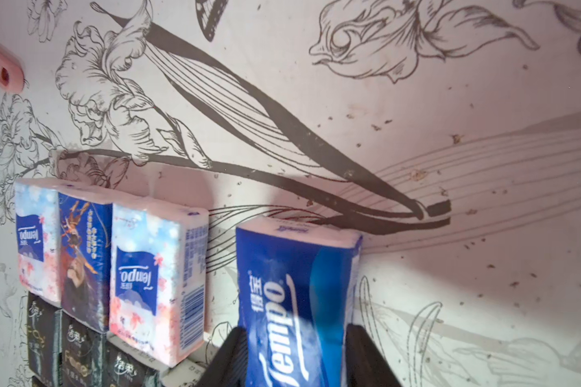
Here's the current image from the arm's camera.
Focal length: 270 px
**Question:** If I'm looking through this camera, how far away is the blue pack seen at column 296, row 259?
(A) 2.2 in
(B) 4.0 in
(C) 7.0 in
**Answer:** (B)

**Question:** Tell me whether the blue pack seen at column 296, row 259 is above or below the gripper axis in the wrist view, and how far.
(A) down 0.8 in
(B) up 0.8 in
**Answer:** (B)

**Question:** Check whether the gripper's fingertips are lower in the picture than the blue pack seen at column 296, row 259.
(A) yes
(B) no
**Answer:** (A)

